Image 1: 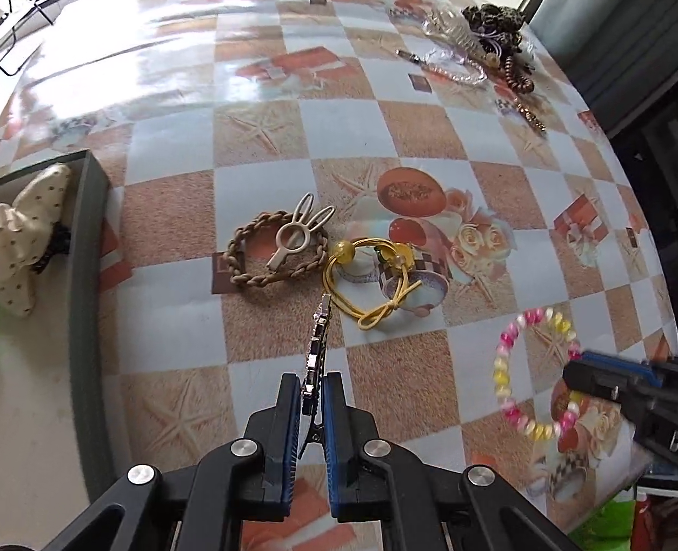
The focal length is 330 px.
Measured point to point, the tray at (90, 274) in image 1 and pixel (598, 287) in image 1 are 41.2 centimetres apart.
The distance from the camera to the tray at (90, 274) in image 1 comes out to 15.9 centimetres.
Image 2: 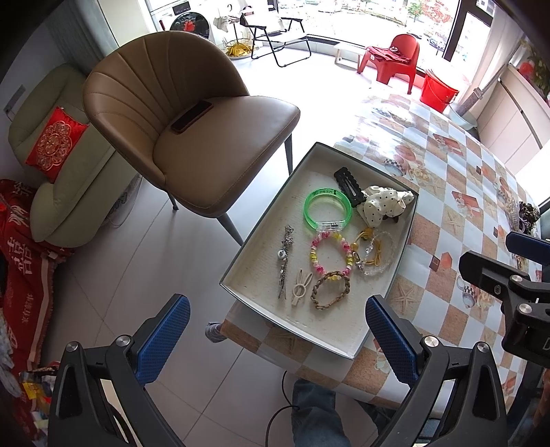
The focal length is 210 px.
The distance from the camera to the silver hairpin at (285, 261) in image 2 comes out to 30.8 centimetres.
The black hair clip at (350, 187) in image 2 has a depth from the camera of 34.1 centimetres.
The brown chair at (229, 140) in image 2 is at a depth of 58.1 centimetres.
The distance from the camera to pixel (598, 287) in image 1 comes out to 25.2 centimetres.
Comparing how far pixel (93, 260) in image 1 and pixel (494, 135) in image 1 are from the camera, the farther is pixel (494, 135) in image 1.
